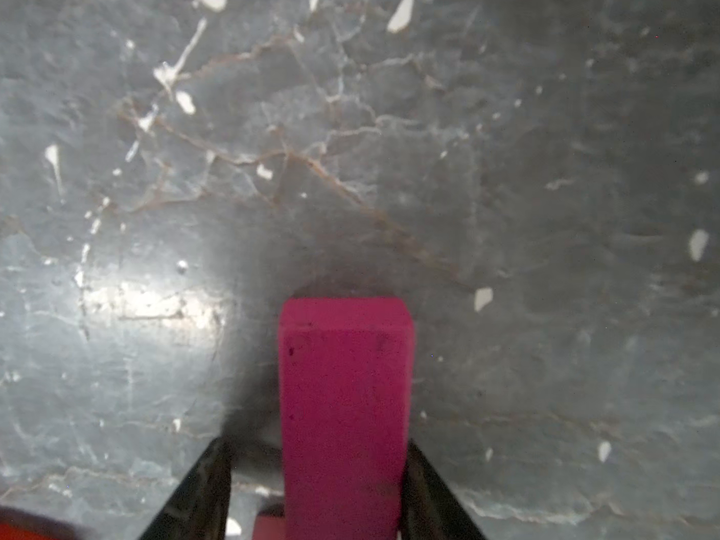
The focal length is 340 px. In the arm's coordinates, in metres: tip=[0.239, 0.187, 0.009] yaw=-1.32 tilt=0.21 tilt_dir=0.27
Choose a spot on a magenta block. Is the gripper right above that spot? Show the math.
Magenta block: pixel (343, 404)
Where the gripper would land: (320, 455)
Gap right in the picture ≈ 0.005 m
Gap up in the picture ≈ 0.026 m
Picture right, in the arm's axes = (cos(yaw), sin(yaw)) = (cos(-1.32), sin(-1.32)) = (0.248, -0.969)
Picture up, in the arm's axes = (-sin(yaw), cos(yaw)) = (0.969, 0.248)
Move = gap right × picture right + gap up × picture up = 0.005 × (0.248, -0.969) + 0.026 × (0.969, 0.248) = (0.026, 0.002) m
Goal = tip + move = (0.239, 0.187) + (0.026, 0.002) = (0.265, 0.189) m
Distance to move = √(0.026² + 0.002²) = 0.026 m
Lined up (within 0.02 m)? 0.026 ≥ 0.02, so no
